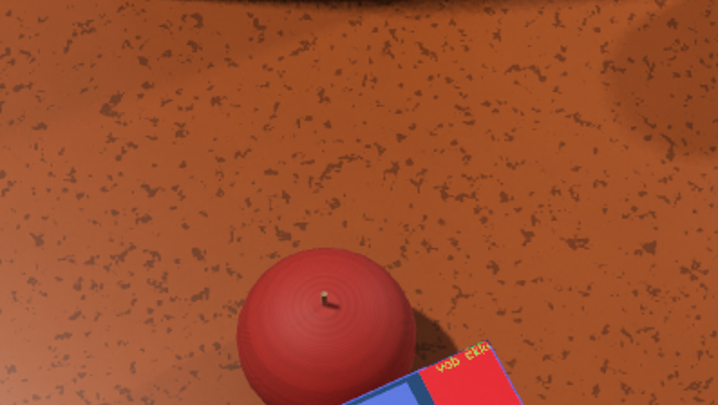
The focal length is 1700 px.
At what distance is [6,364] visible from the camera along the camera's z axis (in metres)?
0.779

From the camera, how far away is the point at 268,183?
82.1 cm

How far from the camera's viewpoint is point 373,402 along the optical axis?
0.587 m

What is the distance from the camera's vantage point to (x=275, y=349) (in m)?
0.712

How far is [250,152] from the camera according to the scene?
829mm

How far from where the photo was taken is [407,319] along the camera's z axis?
730 millimetres

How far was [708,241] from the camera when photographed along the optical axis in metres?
0.805
